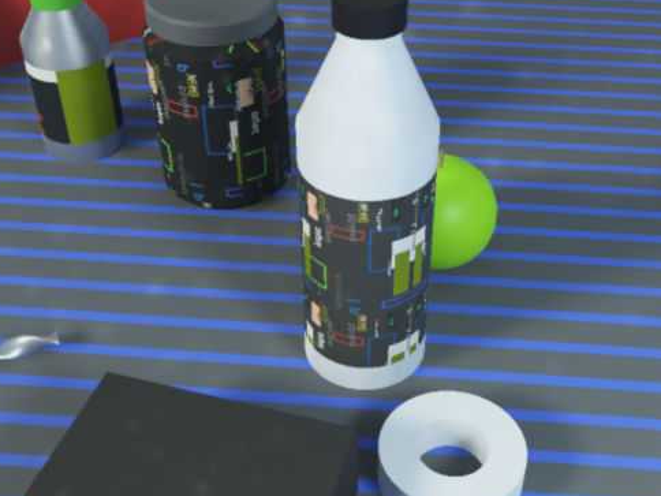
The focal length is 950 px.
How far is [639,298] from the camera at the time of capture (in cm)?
51.0

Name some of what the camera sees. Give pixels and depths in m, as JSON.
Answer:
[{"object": "bottle", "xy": [71, 71], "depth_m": 0.575}]

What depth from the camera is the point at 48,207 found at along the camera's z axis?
1.905 feet

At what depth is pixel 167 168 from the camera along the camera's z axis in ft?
1.876

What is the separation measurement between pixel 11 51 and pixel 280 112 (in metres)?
0.270

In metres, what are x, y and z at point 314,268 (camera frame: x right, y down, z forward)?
(-0.007, 0.009, 0.428)

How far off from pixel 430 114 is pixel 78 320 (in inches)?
8.96

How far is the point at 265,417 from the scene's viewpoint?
1.289ft

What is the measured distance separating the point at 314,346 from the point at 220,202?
14.0 centimetres

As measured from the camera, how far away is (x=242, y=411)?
39.5 cm

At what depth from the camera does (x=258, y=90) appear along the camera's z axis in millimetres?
528

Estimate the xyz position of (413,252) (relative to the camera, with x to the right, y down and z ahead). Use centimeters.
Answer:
(3.6, 0.2, 41.6)

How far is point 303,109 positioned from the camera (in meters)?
0.394

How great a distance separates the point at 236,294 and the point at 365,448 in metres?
0.126

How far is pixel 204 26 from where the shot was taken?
0.497 meters
